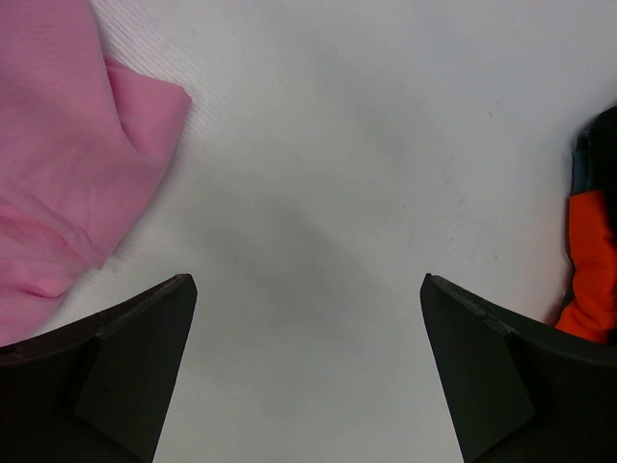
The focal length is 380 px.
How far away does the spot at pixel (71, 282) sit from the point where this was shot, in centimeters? It's 20.9 centimeters away.
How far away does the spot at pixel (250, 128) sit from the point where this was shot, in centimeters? It's 24.1 centimeters away.
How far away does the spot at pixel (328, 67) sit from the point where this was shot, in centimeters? It's 24.9 centimeters away.
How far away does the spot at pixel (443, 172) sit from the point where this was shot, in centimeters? It's 29.5 centimeters away.
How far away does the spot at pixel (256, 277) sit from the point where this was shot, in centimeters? It's 26.2 centimeters away.
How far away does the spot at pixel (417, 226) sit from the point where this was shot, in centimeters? It's 29.7 centimeters away.
